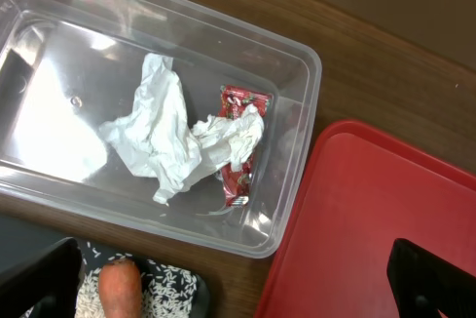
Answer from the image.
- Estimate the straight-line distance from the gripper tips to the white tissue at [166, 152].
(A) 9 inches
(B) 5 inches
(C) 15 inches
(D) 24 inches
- (A)
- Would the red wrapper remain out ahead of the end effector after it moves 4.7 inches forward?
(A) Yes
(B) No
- (A)
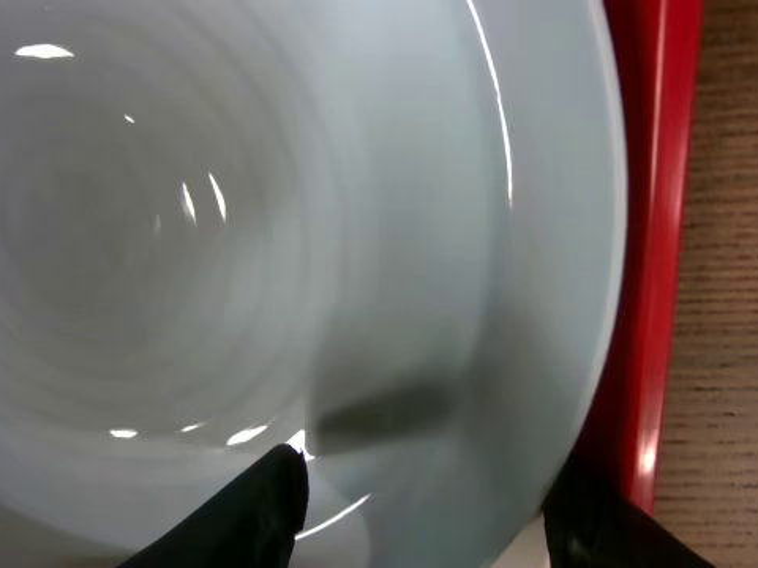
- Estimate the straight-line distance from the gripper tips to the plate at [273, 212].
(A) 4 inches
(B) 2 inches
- (B)
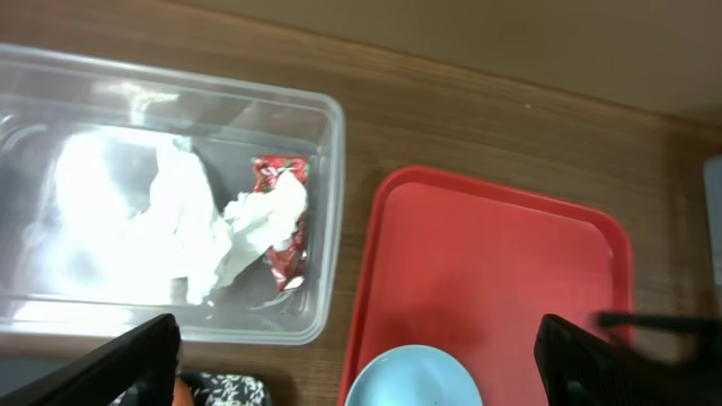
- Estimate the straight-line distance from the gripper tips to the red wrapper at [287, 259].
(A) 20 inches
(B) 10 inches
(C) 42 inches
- (B)
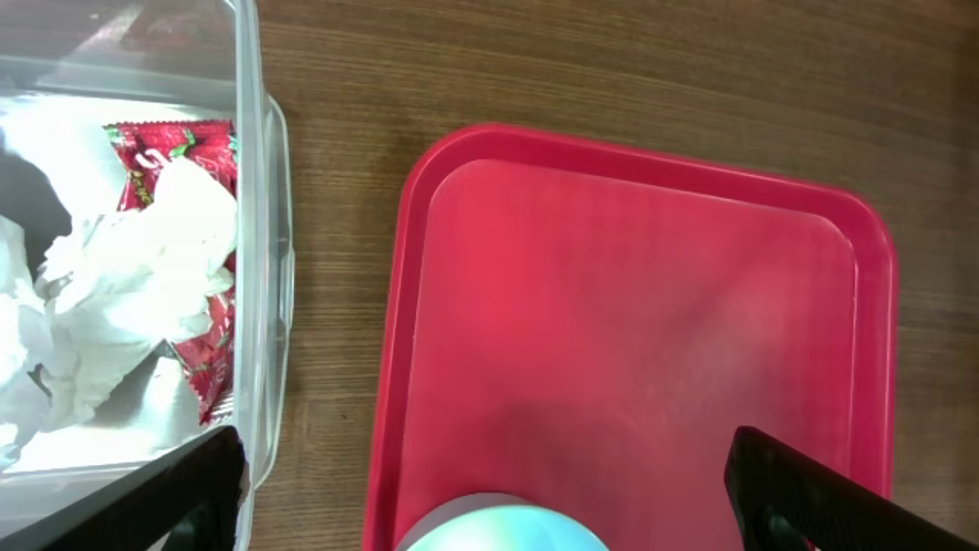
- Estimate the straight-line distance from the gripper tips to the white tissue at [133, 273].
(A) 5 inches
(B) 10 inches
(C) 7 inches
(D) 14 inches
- (C)
